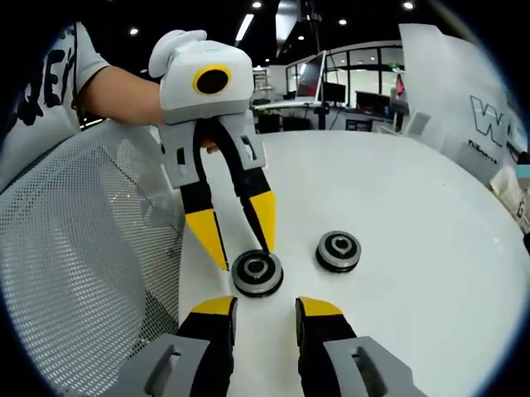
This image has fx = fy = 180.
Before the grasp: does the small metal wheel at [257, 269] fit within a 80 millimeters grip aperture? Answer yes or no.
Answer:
Yes.
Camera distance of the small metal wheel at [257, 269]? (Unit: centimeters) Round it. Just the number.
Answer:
14
